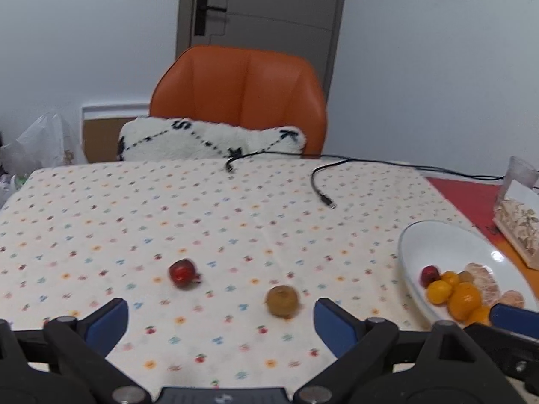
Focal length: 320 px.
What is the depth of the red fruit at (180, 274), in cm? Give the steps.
Actual size ≈ 2.4 cm
Edge pixels: (171, 281), (194, 265)
Size in the image = √((194 − 171)² + (281 − 265)²) = 28 px
Distance from the camera = focal length × actual size ÷ size in the image = 320 × 2.4 ÷ 28 = 27.4 cm
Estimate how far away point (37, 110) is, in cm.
143.5
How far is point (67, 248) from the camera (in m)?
0.31
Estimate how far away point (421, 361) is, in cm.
6.7
